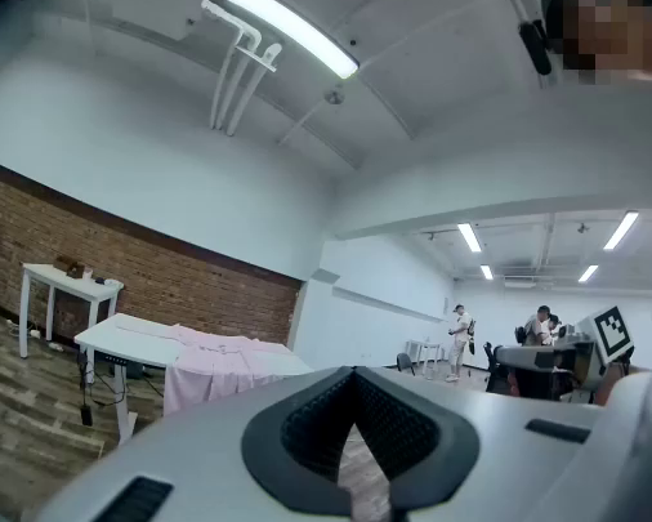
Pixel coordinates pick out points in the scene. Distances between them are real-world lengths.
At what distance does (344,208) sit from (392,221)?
36.94 inches

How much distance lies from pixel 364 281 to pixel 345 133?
2356 millimetres

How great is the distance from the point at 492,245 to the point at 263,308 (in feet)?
15.874

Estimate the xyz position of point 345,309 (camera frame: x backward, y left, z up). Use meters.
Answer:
(-3.258, -0.336, -0.843)

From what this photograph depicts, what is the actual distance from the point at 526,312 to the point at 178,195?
7821 millimetres

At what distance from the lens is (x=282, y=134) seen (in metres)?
2.377

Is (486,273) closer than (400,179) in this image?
No

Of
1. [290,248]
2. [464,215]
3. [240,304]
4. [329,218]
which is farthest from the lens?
[329,218]

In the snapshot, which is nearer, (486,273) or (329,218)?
(329,218)

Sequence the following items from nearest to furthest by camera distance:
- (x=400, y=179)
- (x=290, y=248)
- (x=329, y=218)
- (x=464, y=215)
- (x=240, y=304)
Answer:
(x=464, y=215) → (x=400, y=179) → (x=240, y=304) → (x=290, y=248) → (x=329, y=218)

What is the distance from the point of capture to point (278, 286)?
2.584 metres

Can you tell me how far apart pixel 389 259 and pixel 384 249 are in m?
0.271

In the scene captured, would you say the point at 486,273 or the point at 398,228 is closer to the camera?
the point at 398,228

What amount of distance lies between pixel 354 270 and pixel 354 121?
220.9 cm

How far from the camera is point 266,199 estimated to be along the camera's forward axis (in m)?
2.387

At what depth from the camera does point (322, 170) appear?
2912 millimetres

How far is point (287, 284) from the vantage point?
2.665 metres

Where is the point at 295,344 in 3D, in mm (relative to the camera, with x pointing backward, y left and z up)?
(-2450, 419, -1104)

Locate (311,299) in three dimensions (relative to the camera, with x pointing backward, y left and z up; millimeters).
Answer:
(-2637, 208, -528)

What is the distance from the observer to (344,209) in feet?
8.857

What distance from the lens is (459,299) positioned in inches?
217.25

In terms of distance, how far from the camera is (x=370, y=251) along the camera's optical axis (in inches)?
139.31

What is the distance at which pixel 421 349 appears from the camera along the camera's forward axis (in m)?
4.827
